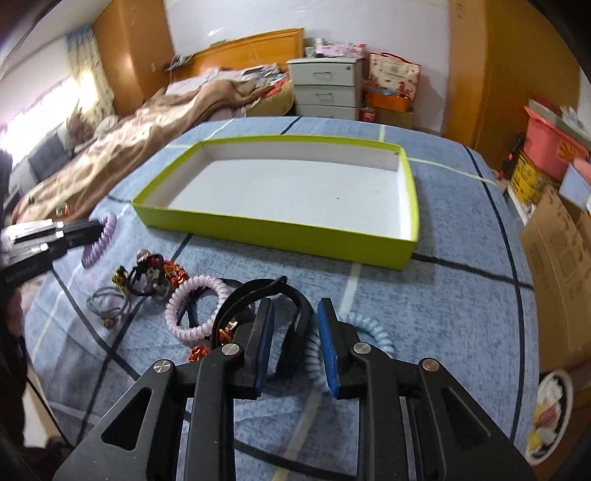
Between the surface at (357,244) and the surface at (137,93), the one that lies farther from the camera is the surface at (137,93).
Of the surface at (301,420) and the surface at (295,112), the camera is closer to the surface at (301,420).
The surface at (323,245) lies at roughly 6 inches from the camera.
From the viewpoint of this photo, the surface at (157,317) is 6 inches away.
